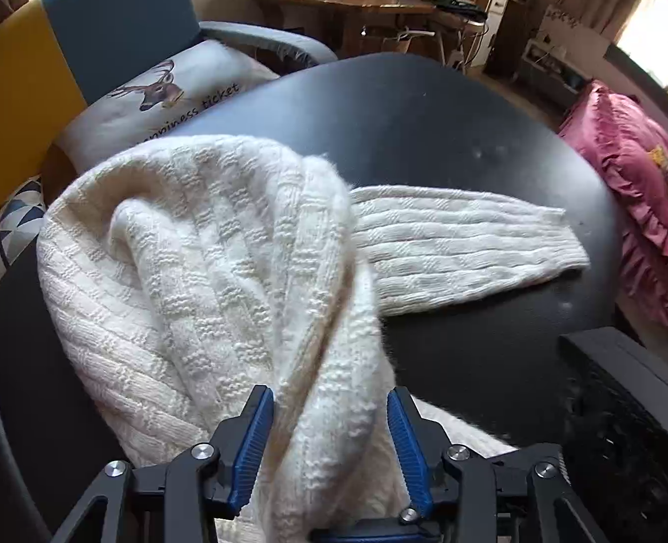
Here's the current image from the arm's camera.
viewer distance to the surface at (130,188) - 217 millimeters.
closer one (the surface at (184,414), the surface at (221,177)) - The surface at (184,414).
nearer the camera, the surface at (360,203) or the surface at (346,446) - The surface at (346,446).
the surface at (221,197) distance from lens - 209 millimeters.
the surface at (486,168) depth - 321 millimeters.
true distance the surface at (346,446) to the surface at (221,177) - 195 millimeters.
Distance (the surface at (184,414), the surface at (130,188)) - 194 millimeters.
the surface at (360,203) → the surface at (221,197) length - 116 millimeters.
